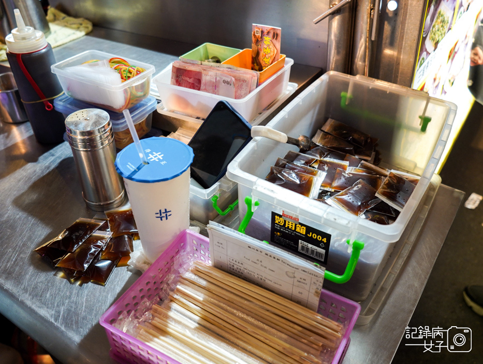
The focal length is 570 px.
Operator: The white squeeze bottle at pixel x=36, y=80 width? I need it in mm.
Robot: 63mm
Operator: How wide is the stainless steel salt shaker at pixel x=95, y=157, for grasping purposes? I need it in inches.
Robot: 2.2in
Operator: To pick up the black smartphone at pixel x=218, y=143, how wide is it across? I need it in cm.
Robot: 6.7cm
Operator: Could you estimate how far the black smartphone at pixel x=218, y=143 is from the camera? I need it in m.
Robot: 0.813m
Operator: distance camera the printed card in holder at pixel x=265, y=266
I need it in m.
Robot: 0.671m
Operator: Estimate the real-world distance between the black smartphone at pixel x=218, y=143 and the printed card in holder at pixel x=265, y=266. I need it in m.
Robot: 0.219m
